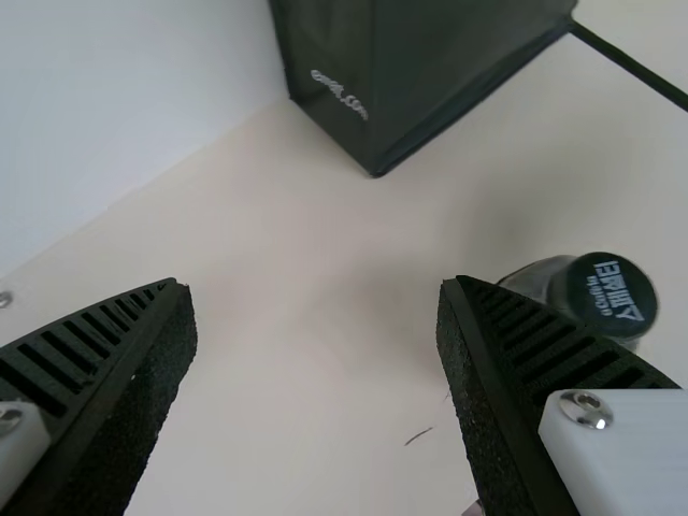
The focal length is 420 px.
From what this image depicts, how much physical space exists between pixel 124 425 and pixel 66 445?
13mm

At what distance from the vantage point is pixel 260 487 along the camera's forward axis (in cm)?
29.2

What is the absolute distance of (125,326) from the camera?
0.317ft

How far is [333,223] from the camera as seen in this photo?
36.3 cm

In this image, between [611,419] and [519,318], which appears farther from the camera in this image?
[519,318]

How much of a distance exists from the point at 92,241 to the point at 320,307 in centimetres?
20.9

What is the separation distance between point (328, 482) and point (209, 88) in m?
0.32

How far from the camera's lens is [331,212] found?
367 mm

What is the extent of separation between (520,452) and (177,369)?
0.08 meters

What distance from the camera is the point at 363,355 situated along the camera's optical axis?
322 millimetres

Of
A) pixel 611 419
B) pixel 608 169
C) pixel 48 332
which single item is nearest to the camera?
pixel 611 419

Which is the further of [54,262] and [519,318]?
[54,262]

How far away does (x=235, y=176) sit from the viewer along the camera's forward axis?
382 mm

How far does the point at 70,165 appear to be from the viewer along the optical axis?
0.32 meters

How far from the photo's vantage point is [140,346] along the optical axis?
9.0 cm

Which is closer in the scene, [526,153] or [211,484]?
[211,484]

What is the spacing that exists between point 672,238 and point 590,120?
128mm

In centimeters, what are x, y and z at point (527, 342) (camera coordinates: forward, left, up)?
(9.0, -3.9, -2.0)

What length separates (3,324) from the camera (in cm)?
33.8

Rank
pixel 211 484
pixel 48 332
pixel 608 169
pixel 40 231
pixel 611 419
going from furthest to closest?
pixel 608 169
pixel 40 231
pixel 211 484
pixel 48 332
pixel 611 419

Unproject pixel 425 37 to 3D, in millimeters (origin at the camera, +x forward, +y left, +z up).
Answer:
(278, -54, 143)

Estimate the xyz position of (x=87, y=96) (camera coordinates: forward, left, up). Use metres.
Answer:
(0.291, 0.180, 0.109)
